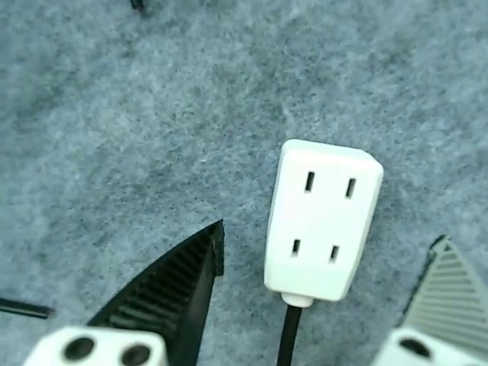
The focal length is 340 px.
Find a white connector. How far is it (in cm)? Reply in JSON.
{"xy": [328, 183], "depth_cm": 10.3}
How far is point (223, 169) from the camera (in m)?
0.12
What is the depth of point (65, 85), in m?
0.11
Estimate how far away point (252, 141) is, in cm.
11.6
